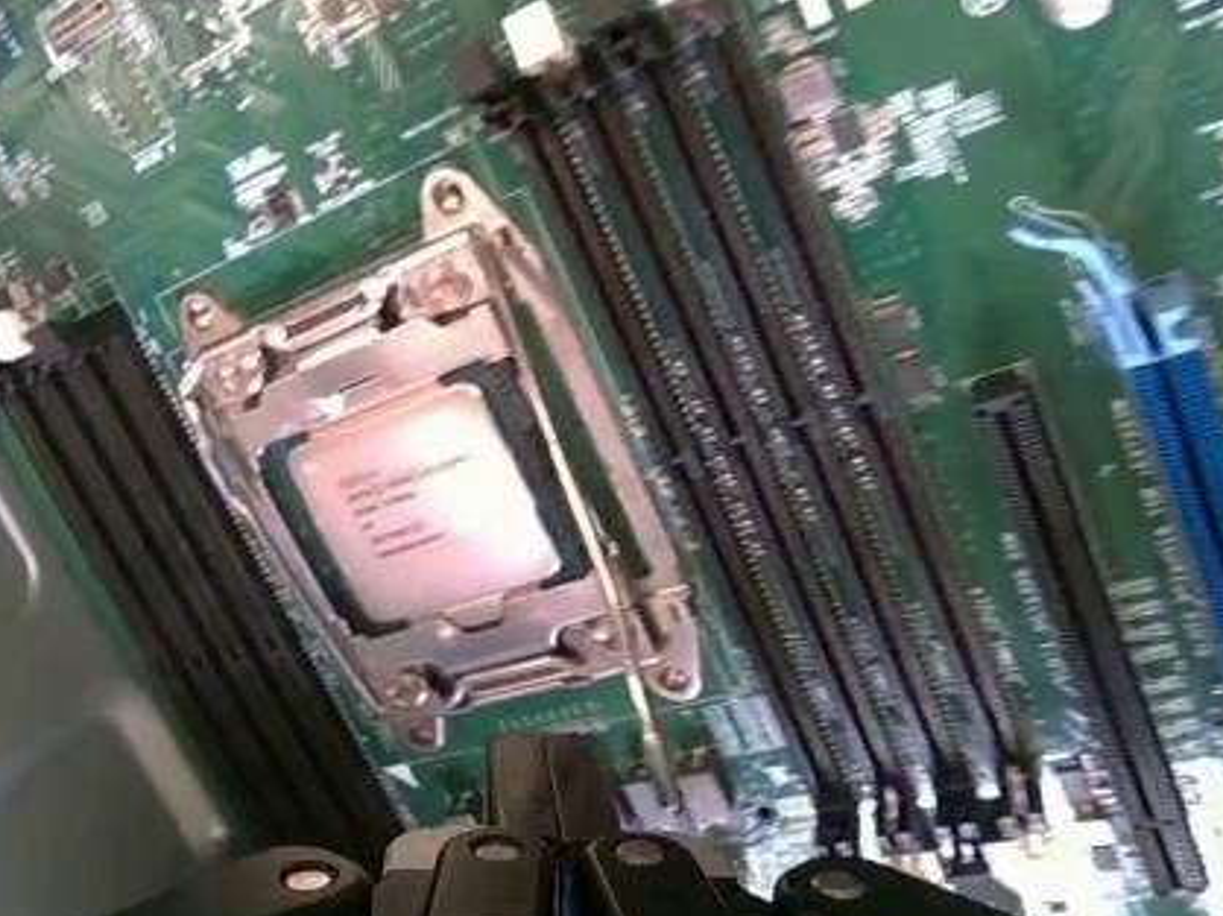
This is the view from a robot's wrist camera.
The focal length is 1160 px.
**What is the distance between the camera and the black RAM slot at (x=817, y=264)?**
17.3 centimeters

